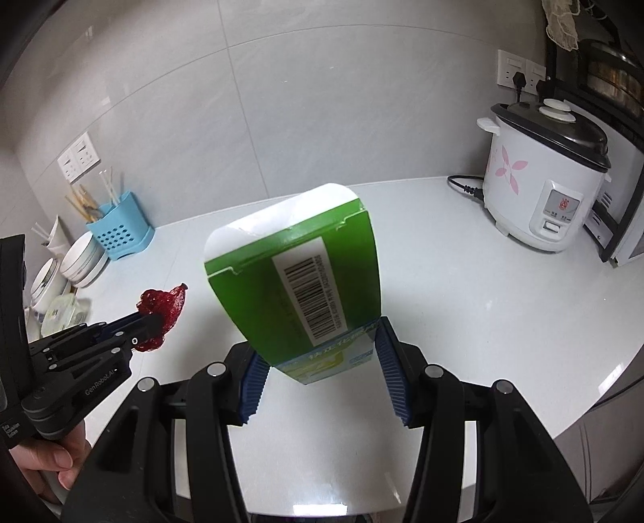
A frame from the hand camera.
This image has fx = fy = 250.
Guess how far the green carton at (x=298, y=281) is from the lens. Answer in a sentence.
In camera coordinates, the green carton at (x=298, y=281) has a depth of 6.9 cm.
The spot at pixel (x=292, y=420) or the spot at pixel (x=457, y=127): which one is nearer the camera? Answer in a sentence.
For the spot at pixel (x=292, y=420) versus the spot at pixel (x=457, y=127), closer to the camera is the spot at pixel (x=292, y=420).
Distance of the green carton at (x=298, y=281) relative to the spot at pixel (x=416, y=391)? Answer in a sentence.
A straight line from the spot at pixel (x=416, y=391) to the green carton at (x=298, y=281) would be 5.2 cm long.
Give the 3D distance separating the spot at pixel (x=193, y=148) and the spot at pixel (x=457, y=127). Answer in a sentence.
The vector from the spot at pixel (x=193, y=148) to the spot at pixel (x=457, y=127) has a length of 54.4 cm.
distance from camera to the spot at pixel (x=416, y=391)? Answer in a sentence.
The spot at pixel (x=416, y=391) appears at a camera distance of 6.9 cm.
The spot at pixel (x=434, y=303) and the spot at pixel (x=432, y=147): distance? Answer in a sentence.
Measured in 3D, the distance from the spot at pixel (x=434, y=303) to the spot at pixel (x=432, y=147) is 34.3 cm.
